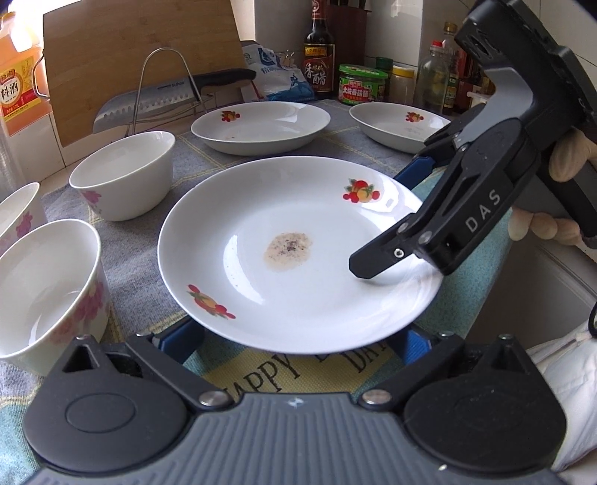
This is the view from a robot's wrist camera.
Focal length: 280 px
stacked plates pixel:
Not in this picture.
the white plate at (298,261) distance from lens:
18.7 cm.
